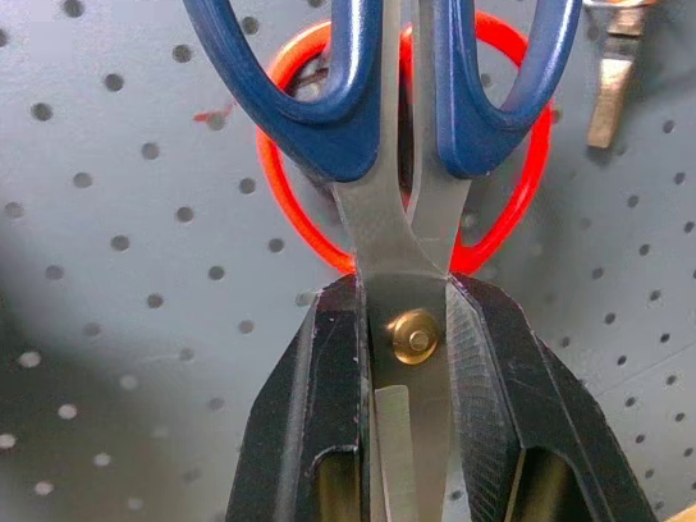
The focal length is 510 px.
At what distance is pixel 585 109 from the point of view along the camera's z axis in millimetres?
210

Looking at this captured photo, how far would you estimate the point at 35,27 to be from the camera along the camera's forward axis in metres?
0.170

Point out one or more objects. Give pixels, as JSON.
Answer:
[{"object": "red-handled scissors", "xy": [513, 197]}]

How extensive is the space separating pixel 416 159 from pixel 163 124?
5.10 inches

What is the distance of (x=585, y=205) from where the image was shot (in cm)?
22.6

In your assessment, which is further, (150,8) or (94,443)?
(94,443)

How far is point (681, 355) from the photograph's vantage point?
0.888 feet

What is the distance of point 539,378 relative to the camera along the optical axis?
0.069 metres

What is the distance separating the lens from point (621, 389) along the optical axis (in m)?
0.270

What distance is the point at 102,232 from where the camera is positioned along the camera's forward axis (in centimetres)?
19.4

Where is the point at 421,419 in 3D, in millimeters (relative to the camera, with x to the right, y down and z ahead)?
(15, 32, 101)

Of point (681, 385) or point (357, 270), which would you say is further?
point (681, 385)

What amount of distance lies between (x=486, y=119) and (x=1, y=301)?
19.7 cm

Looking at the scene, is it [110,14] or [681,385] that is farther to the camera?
[681,385]

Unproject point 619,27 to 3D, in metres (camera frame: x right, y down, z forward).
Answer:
(0.103, -0.089, 0.186)

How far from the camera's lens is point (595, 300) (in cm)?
24.6

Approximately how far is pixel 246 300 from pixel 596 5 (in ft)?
0.588

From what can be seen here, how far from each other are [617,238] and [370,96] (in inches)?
7.88
